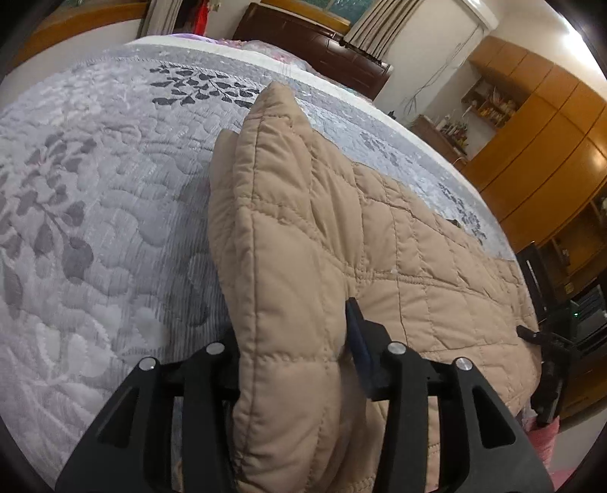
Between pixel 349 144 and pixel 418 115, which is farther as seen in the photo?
pixel 418 115

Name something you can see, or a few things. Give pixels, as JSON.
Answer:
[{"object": "single tan quilted jacket", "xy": [398, 243]}]

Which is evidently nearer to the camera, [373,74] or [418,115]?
[373,74]

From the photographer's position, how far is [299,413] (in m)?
0.059

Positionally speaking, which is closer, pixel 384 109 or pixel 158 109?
pixel 158 109

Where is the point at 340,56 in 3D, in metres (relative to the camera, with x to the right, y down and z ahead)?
(0.382, -2.096, 1.866)

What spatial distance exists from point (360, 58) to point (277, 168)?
2800 millimetres

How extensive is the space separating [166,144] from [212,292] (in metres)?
0.125

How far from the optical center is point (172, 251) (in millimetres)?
109

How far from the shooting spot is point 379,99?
2.319 metres

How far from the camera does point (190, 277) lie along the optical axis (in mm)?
108

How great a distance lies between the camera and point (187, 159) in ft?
0.481

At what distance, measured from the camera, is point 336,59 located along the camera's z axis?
189.5 cm

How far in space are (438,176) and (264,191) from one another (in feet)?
1.757

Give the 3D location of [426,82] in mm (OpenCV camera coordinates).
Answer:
(1526, -2117, 2085)

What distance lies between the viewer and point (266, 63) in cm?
42.1

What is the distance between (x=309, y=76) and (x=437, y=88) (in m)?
2.877

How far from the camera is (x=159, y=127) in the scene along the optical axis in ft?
0.493
